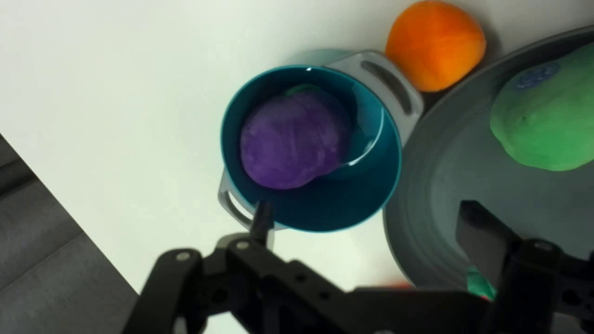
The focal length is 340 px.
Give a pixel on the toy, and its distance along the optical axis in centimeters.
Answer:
(294, 139), 21.8 centimeters

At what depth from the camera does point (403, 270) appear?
28.6 cm

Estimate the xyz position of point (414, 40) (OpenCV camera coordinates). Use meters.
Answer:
(0.069, -0.076, 0.203)

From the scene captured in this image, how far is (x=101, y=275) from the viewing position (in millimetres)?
916

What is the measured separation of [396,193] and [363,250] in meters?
0.088

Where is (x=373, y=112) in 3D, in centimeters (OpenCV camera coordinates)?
(5.4, -4.0, 24.3)

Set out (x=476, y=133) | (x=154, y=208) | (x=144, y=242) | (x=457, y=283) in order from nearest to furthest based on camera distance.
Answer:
(x=476, y=133) < (x=457, y=283) < (x=154, y=208) < (x=144, y=242)

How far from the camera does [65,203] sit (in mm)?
419

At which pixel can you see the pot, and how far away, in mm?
[329, 210], 249 mm

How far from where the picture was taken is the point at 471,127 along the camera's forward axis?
0.248 metres

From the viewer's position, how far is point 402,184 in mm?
273

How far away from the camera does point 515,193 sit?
26.5 cm

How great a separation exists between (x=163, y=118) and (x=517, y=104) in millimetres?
283

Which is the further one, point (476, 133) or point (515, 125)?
point (476, 133)

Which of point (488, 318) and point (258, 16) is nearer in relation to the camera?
point (488, 318)

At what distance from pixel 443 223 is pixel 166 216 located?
0.943 feet

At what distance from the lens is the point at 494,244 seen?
13.0 centimetres

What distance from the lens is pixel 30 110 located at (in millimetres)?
360

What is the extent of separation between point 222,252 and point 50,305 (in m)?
0.934
